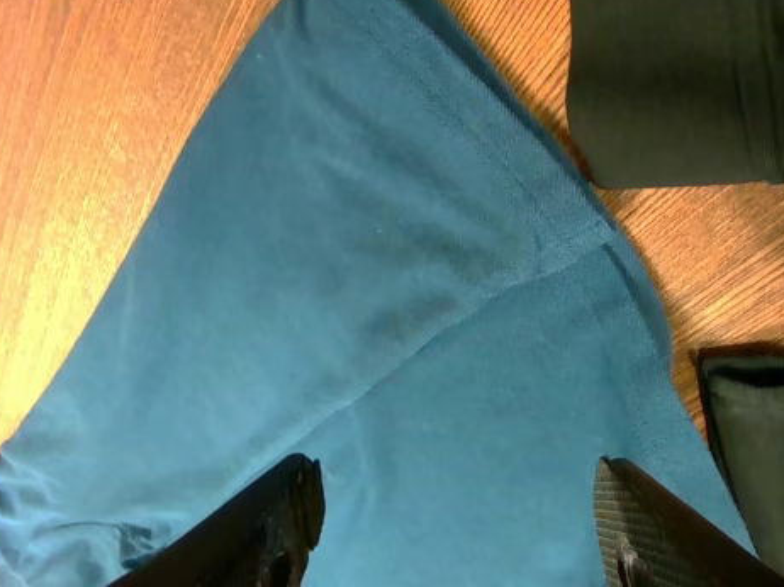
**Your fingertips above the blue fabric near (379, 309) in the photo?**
No.

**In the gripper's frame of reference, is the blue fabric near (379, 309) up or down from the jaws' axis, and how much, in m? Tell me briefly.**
Move the gripper 0.059 meters down.

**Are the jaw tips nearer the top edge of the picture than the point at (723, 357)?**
No.

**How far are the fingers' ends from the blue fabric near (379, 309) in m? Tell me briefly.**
The gap is 0.191 meters.

